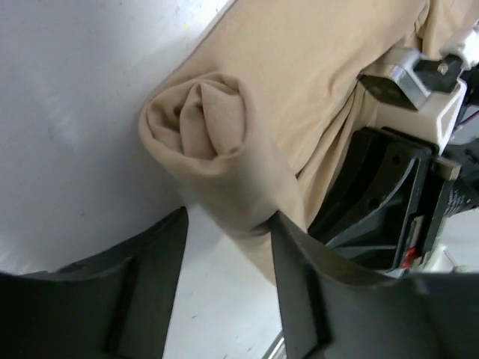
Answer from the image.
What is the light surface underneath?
The tan cloth and the grippers.
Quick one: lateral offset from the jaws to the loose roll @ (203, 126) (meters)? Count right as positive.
-0.007
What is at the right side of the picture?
It is a black and white mechanical device that looks like another robot gripper.
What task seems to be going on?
Robot grippers seem to be rolling or folding a cloth on a table.
